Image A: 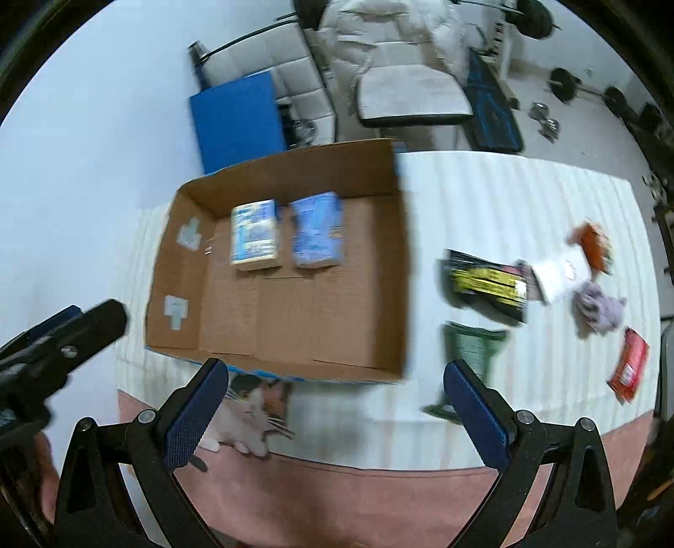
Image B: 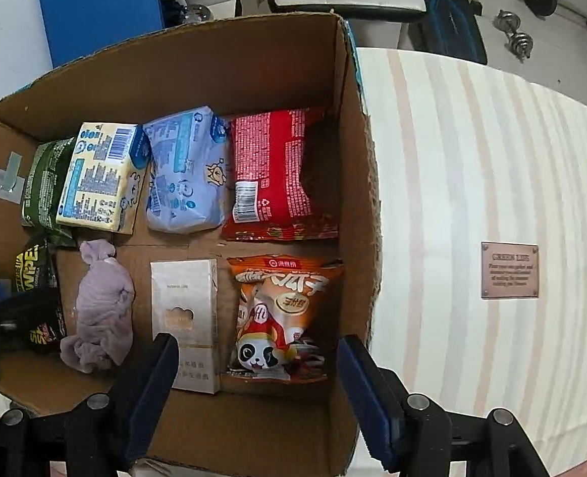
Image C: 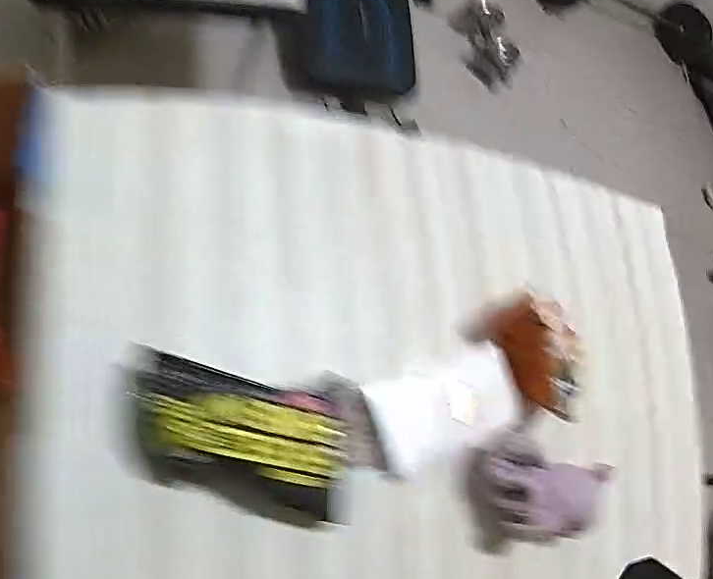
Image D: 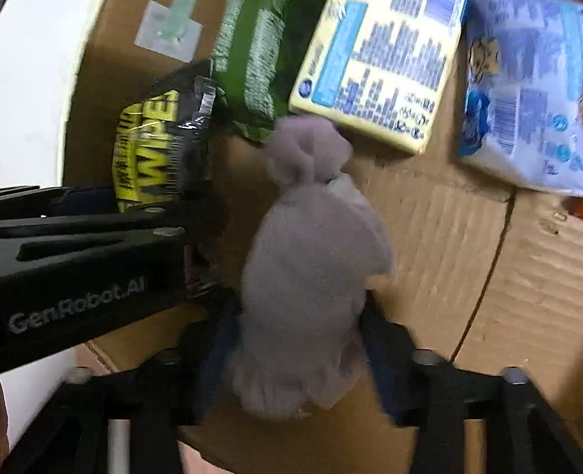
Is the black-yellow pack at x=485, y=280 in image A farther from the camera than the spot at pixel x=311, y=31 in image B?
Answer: Yes.
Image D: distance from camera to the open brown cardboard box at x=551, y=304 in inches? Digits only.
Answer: 4.7
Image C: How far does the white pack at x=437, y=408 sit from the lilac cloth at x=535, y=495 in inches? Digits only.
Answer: 3.2
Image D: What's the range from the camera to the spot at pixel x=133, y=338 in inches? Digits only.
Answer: 6.5
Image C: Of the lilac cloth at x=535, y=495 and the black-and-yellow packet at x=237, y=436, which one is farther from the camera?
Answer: lilac cloth
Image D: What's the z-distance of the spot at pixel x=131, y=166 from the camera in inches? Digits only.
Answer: 4.7
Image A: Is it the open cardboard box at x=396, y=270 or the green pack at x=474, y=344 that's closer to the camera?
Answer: green pack
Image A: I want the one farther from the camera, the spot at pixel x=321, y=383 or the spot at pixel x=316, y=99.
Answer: spot at pixel x=316, y=99
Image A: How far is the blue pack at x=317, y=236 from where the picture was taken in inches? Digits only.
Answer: 12.5
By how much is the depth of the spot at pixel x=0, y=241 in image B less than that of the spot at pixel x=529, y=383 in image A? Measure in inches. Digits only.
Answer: 1.9
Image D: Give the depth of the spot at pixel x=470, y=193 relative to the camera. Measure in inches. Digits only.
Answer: 5.2
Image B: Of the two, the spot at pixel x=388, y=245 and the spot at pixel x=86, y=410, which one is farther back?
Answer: spot at pixel x=388, y=245
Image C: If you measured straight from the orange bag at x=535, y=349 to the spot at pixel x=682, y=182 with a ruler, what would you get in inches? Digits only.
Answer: 76.8
